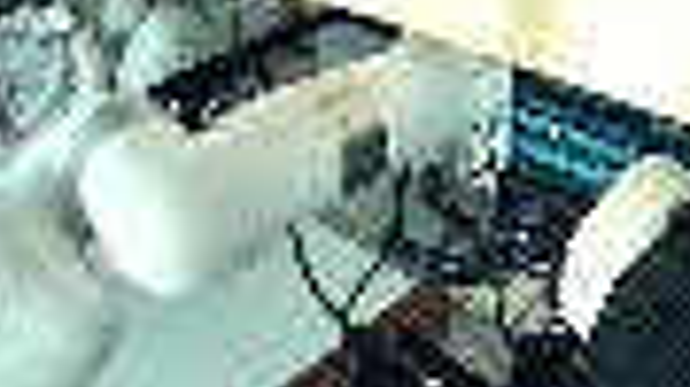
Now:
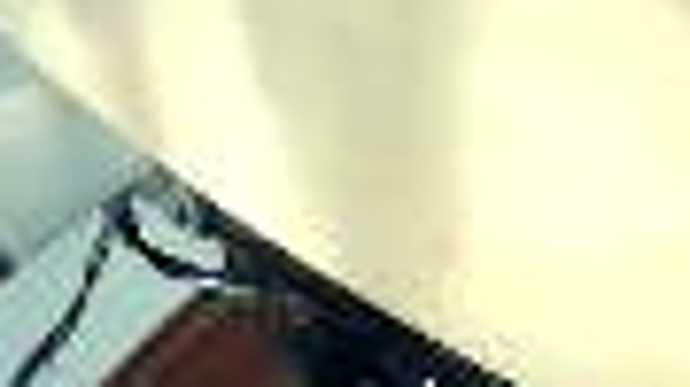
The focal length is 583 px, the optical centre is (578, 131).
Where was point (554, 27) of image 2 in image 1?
out of view
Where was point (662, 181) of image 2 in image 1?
out of view
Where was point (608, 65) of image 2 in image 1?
out of view
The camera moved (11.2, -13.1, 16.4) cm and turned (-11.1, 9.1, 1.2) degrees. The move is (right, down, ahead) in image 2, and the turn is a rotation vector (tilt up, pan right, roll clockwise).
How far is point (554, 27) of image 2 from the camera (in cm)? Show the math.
Match in image 1: out of view, so can't triangulate
Depth by eye ~ 10.6 cm
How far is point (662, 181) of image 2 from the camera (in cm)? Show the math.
Match in image 1: out of view, so can't triangulate
Depth by eye ~ 11.5 cm
